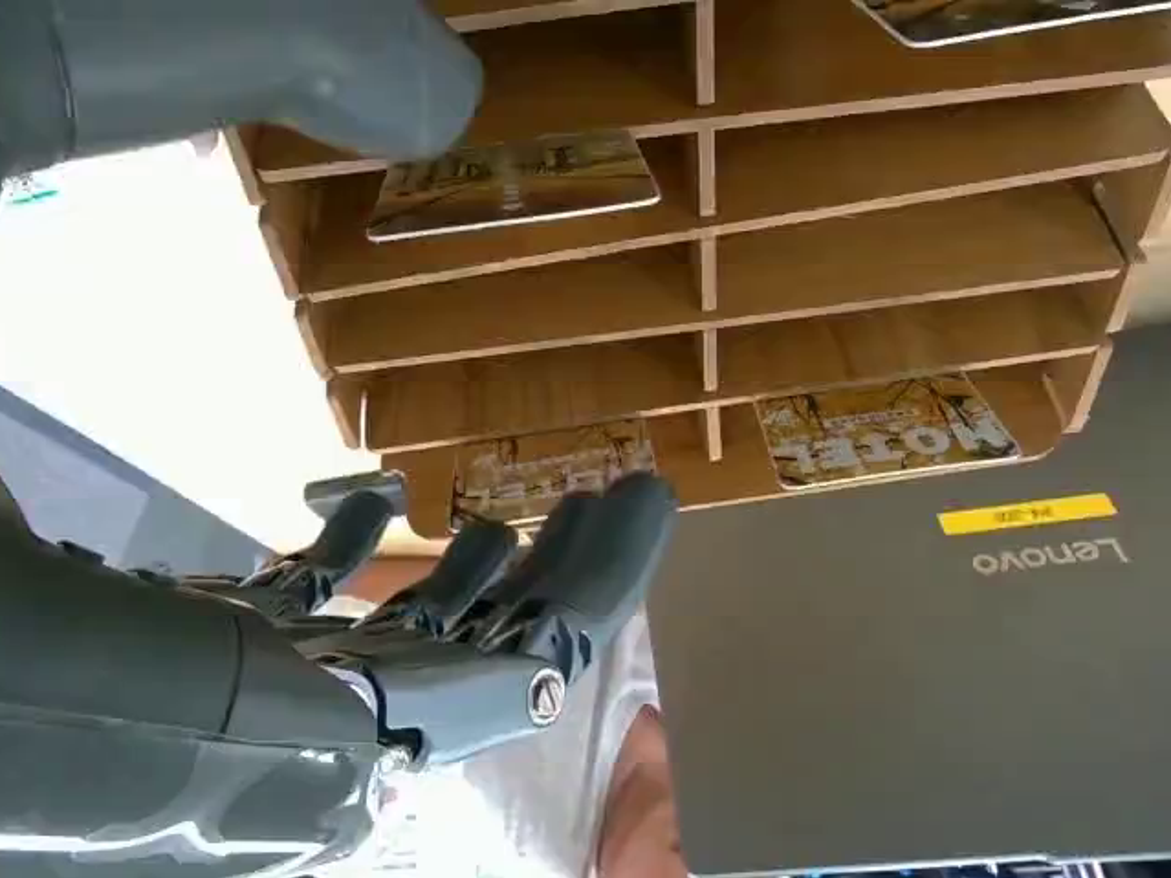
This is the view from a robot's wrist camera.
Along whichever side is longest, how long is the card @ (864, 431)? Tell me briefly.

close to 2.1in

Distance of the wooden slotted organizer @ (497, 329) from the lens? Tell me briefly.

About 8.2in.

